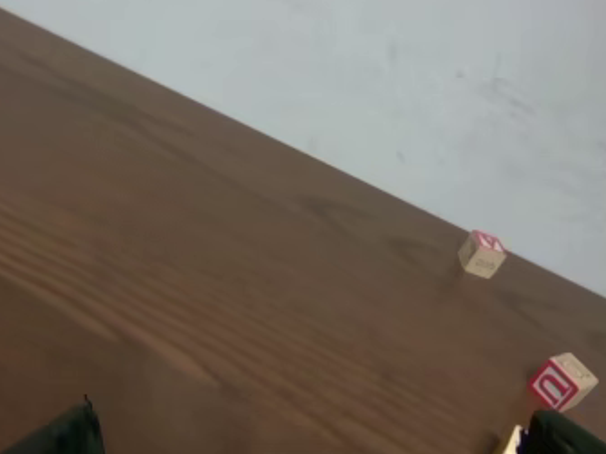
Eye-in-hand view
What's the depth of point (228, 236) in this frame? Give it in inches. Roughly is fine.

About 17 in.

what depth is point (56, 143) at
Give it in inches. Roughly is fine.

18 in, roughly.

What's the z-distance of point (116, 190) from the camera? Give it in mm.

Roughly 433 mm from the viewpoint.

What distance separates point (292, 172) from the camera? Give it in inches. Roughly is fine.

The depth is 22 in.

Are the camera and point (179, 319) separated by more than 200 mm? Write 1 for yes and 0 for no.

1

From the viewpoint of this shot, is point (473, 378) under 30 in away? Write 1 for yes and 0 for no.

1

